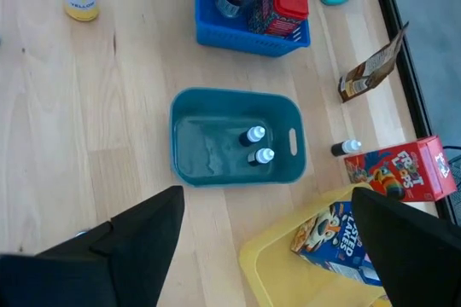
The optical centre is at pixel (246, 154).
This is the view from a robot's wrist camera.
Find the displacement vector from the gripper fingertips to the tiny bottle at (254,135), in centimeters, with components along the camera axes, x right, y up, z forward.
(0.1, 3.8, 21.8)
